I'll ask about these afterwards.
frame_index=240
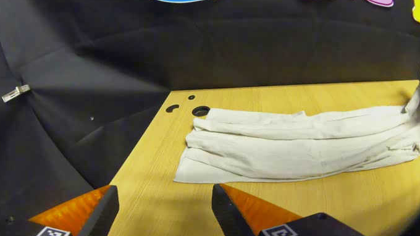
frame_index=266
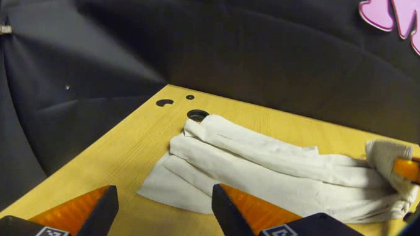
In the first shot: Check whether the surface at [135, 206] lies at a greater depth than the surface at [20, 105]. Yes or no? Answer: No.
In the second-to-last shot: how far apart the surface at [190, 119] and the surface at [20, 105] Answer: Roughly 21.2 inches.
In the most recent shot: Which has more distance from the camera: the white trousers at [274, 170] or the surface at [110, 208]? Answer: The white trousers at [274, 170], it's more distant.
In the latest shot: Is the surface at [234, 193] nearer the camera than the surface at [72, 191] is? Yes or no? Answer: Yes.
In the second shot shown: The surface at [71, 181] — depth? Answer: Roughly 8.6 inches.
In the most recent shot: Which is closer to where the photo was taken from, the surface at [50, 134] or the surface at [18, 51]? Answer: Closer: the surface at [18, 51]
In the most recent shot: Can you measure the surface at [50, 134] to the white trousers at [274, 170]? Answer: roughly 24.6 inches
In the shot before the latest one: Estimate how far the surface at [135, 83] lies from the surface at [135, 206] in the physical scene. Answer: Looks like 17.9 inches.
